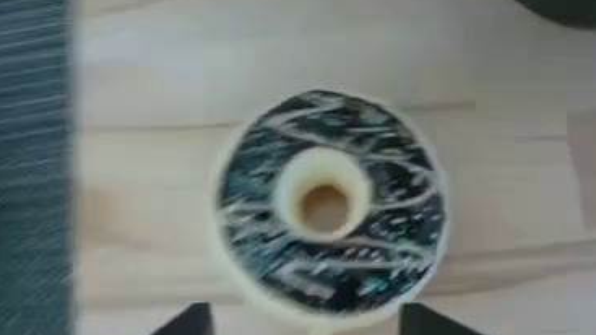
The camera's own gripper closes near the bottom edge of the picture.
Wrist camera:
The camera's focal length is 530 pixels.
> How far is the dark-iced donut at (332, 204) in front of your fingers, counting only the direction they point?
85 millimetres
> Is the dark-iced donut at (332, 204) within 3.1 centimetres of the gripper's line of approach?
yes
